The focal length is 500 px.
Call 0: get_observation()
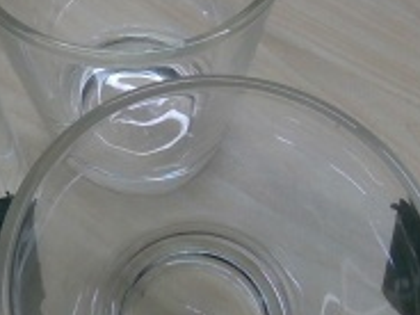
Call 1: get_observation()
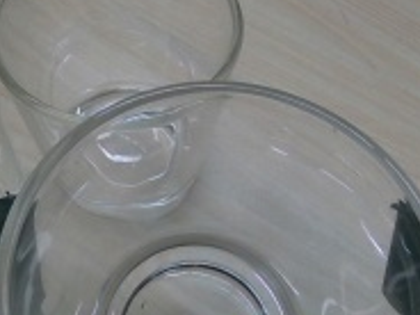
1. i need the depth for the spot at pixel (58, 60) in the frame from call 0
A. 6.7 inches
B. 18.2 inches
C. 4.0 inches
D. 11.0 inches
C
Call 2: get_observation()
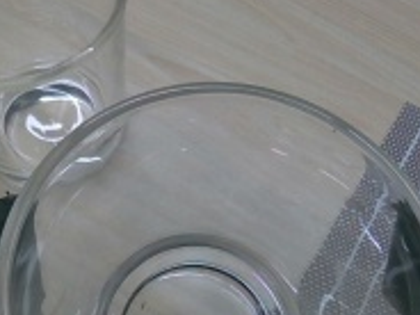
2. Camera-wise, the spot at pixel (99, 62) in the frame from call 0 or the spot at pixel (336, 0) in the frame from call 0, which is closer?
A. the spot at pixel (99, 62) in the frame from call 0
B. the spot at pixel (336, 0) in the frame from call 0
A
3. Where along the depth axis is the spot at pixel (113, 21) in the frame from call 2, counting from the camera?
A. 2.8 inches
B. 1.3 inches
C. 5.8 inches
C
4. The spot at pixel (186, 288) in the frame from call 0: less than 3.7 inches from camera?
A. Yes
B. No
B
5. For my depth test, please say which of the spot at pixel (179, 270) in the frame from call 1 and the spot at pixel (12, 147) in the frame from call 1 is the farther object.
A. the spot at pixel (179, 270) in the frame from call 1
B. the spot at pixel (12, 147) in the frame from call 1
B
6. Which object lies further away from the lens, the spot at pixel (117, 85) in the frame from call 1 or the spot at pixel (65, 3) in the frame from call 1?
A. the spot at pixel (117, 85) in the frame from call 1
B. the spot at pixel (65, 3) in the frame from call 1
A
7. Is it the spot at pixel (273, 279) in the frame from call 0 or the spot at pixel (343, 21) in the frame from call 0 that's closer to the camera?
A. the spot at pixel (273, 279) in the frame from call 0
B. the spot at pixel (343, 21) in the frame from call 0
A
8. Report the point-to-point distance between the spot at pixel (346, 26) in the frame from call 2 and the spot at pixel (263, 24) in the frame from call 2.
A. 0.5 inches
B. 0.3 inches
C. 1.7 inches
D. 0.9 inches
C
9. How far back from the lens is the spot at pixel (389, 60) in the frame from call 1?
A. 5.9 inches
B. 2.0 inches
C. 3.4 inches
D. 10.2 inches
D
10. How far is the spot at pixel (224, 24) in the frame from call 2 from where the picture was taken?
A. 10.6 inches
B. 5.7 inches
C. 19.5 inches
A
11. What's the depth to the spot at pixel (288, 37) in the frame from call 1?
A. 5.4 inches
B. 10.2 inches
B
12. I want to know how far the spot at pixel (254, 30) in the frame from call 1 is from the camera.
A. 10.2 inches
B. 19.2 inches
A
